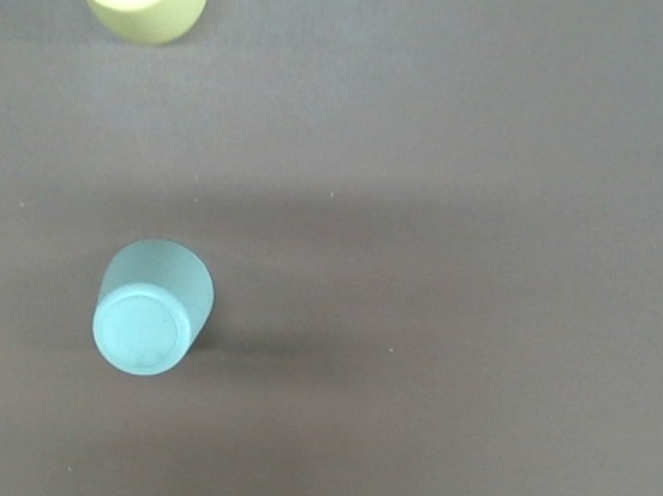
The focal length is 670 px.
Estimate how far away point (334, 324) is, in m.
0.466
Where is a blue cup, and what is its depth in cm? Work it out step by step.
Location: (156, 291)
Edges: (103, 283), (198, 331)
Apparent span = sqrt((198 - 103)^2 + (331 - 283)^2) = 106 px
Physical span ≈ 6.2 cm
Depth = focal length * physical span / apparent span = 670 * 6.2 / 106 = 39.2 cm
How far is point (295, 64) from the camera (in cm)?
41.2
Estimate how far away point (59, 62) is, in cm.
41.1
